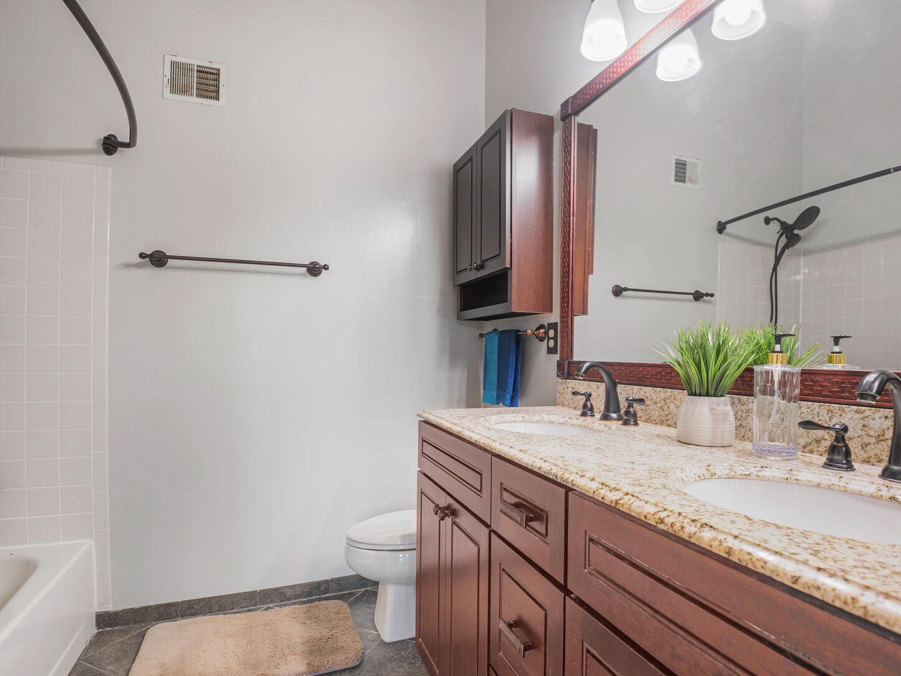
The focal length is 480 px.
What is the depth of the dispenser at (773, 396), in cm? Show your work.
Edges: (778, 333), (775, 457)
Physical size ≈ 22.9 cm
Size in pixels = √((778 − 775)² + (457 − 333)²) = 124 px
Depth = focal length × physical size ÷ size in pixels = 480 × 22.9 ÷ 124 = 88.6 cm
